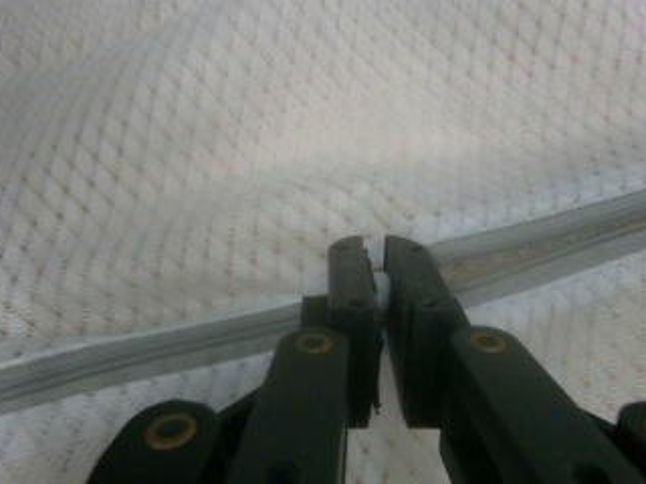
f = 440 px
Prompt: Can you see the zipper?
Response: yep

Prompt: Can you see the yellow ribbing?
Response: nope

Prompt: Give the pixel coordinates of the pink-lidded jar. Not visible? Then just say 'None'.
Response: None

